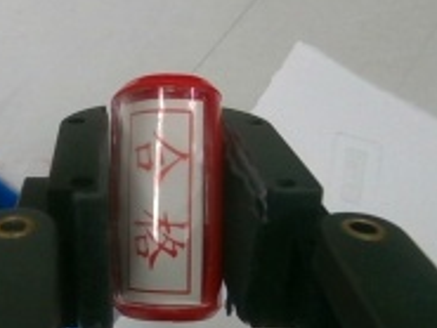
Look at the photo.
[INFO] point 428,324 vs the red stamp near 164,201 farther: The red stamp near 164,201
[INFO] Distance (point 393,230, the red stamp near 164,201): 4 cm
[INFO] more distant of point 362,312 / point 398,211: Point 398,211
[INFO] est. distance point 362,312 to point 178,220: 4 cm
